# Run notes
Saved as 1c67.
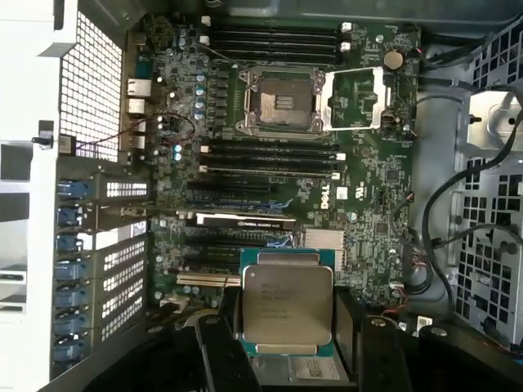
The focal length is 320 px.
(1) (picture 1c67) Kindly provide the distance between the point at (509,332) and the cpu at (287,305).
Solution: 0.249 m
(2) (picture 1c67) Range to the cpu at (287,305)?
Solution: 0.155 m
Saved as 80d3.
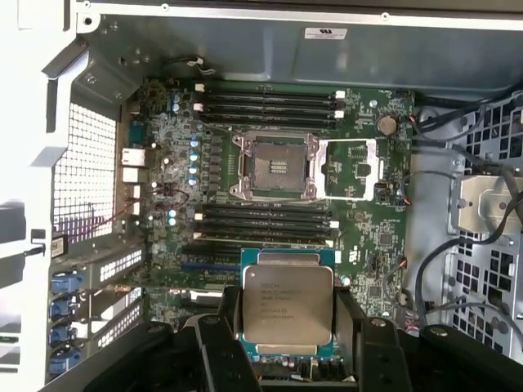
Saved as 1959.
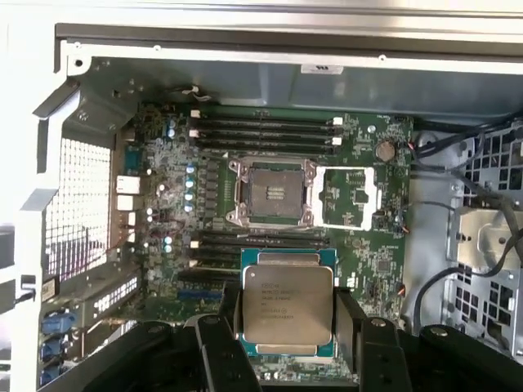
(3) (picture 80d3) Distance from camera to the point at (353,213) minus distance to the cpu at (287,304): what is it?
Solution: 0.201 m
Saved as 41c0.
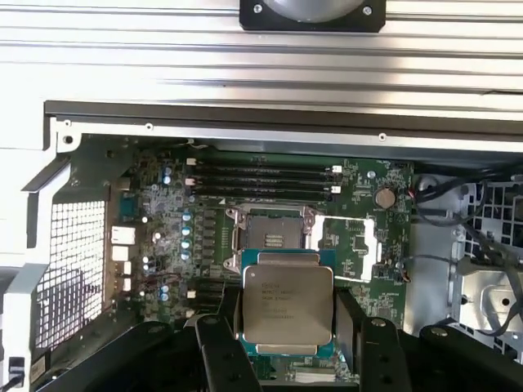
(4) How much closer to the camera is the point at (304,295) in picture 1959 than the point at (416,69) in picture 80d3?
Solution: 0.143 m
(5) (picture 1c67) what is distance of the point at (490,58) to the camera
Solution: 0.327 m
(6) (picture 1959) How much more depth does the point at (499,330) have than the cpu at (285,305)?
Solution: 0.132 m
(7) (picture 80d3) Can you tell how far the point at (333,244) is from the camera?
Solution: 0.337 m
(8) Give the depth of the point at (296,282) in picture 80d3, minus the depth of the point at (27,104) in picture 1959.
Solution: -0.050 m
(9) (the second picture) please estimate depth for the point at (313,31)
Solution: 0.236 m
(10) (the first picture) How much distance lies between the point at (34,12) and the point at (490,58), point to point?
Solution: 0.407 m
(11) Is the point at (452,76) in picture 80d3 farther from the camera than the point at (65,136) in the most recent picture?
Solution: yes
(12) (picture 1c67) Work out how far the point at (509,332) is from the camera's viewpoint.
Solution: 0.280 m
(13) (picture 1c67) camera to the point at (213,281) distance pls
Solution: 0.347 m
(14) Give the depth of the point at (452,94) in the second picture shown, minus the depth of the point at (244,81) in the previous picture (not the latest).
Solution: 0.086 m
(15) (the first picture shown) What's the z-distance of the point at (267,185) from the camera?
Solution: 0.353 m
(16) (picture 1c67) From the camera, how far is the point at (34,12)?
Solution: 0.222 m
